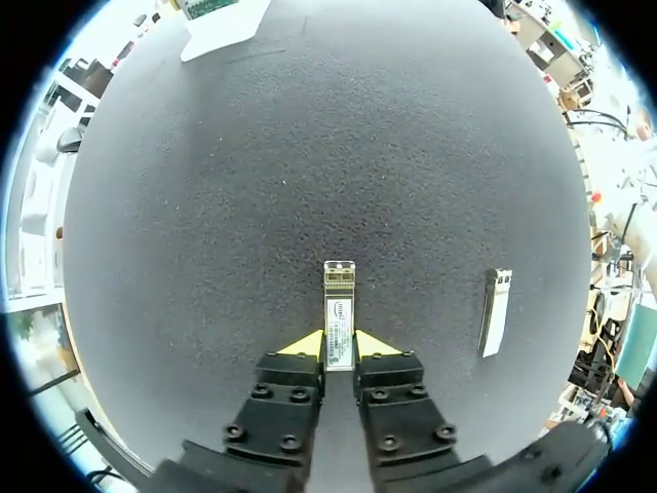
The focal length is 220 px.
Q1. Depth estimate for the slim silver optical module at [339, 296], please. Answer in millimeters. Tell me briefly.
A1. 103 mm, roughly.

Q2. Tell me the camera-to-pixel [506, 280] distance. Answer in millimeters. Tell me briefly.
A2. Depth: 102 mm.

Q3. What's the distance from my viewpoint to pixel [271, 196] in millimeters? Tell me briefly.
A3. I'd estimate 104 mm.

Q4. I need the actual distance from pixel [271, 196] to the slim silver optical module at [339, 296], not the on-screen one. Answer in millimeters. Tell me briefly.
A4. Estimated: 60 mm.

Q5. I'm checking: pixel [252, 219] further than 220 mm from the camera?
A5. No.

